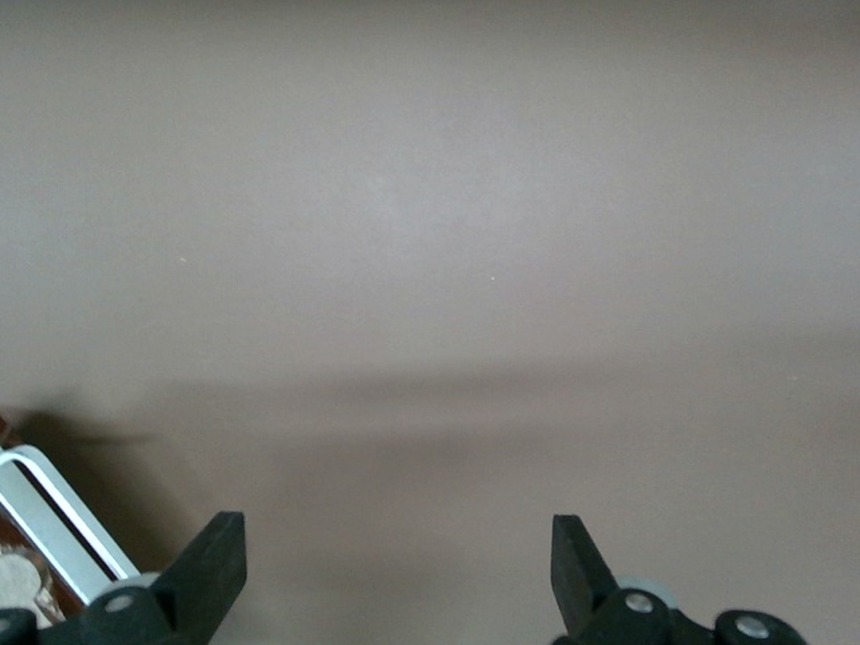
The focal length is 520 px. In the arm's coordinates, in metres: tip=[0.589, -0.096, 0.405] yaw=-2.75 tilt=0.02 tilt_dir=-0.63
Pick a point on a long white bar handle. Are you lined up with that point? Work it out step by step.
Long white bar handle: at (61, 524)
Going straight down, the gripper lands at: (423, 321)
Gap right in the image ≈ -0.294 m
Gap up in the image ≈ -0.140 m
Image right, in the arm's axes = (cos(yaw), sin(yaw)) = (cos(-2.75), sin(-2.75)) = (-0.924, -0.382)
Image up, in the arm's axes = (-sin(yaw), cos(yaw)) = (0.382, -0.924)
Move = gap right × image right + gap up × image up = -0.294 × (-0.924, -0.382) + (-0.140) × (0.382, -0.924) = (0.218, 0.242) m
Target = tip + move = (0.589, -0.096) + (0.218, 0.242) = (0.807, 0.146) m
Length of the move = √(0.218² + 0.242²) = 0.326 m
Lined up (within 0.02 m)? 0.326 ≥ 0.02, so no
